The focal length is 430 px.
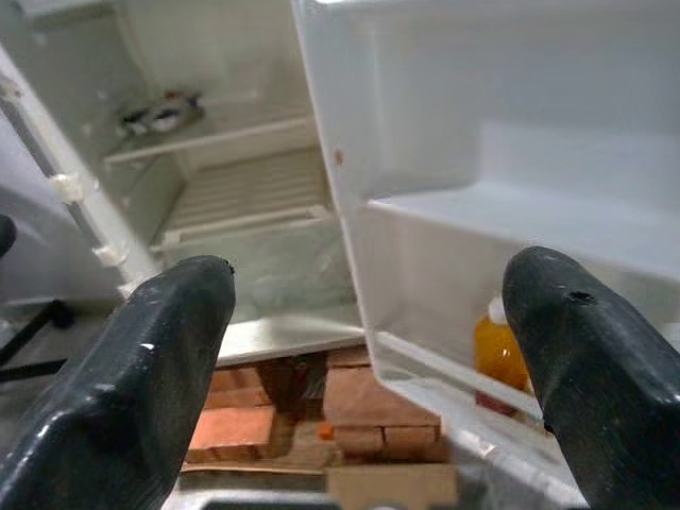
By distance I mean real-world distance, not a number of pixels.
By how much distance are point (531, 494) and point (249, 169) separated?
0.82m

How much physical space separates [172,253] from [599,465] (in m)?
0.78

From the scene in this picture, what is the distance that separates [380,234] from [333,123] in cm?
15.5

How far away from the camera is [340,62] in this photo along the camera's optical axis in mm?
411

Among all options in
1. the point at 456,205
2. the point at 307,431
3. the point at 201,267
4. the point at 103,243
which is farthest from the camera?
the point at 307,431

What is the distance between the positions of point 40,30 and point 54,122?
12.6 cm

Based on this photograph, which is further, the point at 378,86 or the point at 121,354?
the point at 378,86

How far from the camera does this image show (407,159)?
0.47m

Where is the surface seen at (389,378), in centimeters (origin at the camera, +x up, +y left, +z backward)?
(-19.3, -7.0, -67.0)

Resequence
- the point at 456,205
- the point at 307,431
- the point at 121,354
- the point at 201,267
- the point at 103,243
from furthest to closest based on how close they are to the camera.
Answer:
the point at 307,431, the point at 103,243, the point at 456,205, the point at 201,267, the point at 121,354

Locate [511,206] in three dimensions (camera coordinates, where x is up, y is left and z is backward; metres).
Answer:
(0.044, -0.156, -0.402)

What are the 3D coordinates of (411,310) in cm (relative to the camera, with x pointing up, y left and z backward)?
(-8.3, -9.9, -63.7)

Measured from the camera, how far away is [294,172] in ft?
2.72

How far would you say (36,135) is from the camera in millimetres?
565

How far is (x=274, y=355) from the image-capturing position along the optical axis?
0.84 metres

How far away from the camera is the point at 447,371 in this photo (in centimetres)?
56.3

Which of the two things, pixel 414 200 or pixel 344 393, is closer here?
pixel 414 200

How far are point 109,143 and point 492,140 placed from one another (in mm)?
597

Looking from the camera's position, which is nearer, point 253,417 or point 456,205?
point 456,205

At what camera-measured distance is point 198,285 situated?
8.0 cm

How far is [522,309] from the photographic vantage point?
9.1 centimetres

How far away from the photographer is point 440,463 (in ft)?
2.64

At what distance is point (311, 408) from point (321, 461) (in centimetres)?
11.5
